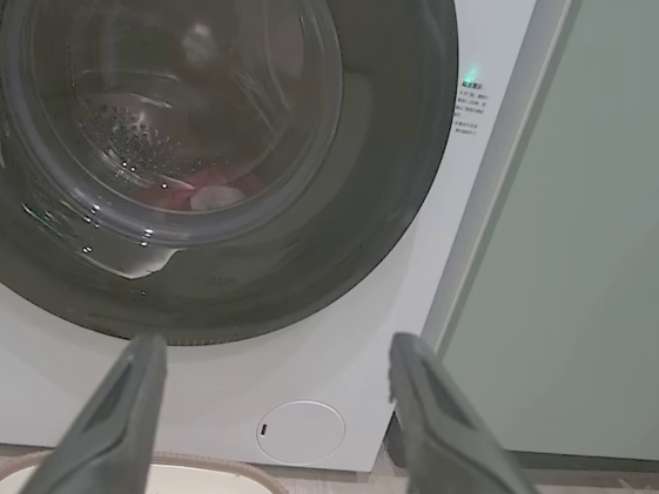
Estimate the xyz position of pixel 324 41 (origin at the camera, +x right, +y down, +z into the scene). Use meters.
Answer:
(-0.005, -0.181, 0.520)

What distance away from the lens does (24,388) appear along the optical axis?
2.123 feet

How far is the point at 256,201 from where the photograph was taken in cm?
58.4

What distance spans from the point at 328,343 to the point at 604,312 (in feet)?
1.11

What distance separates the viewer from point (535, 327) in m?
0.70

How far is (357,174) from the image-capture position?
547 millimetres

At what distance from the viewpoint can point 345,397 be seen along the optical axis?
27.89 inches

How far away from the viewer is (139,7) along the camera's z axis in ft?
1.67

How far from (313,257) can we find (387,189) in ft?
0.32

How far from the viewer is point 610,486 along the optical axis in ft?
2.99

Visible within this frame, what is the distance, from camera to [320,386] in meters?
0.70

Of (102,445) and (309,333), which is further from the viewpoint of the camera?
(309,333)

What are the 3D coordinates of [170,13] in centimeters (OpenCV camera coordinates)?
(-14.1, -20.7, 51.4)

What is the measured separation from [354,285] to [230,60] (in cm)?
24.6

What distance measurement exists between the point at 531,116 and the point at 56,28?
1.473 feet

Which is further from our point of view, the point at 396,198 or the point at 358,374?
the point at 358,374

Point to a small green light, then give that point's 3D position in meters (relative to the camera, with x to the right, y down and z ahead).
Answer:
[471, 74], at (0.130, -0.159, 0.550)

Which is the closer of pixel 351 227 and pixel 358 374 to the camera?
pixel 351 227
